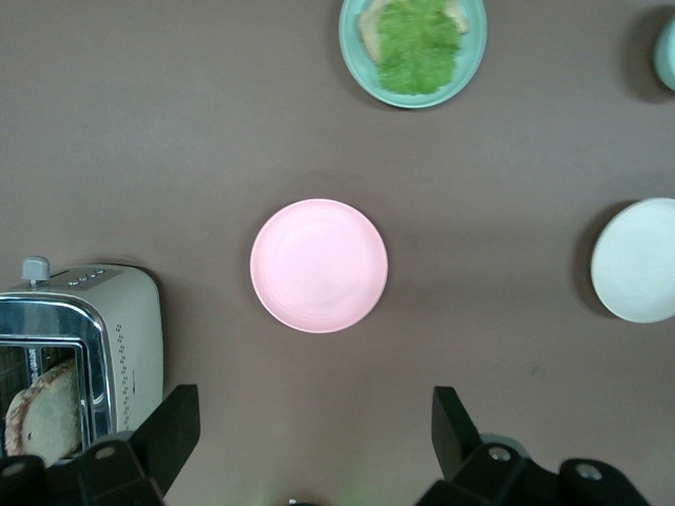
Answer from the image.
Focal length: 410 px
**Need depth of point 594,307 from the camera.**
about 661 millimetres

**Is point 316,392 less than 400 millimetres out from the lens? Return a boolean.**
false

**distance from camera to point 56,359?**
about 452 millimetres

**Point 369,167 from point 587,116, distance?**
about 336 millimetres

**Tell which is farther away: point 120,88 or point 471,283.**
point 471,283

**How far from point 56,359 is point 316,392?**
about 358 millimetres

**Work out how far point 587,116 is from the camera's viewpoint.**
about 605 millimetres

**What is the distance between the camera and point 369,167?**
about 595 millimetres

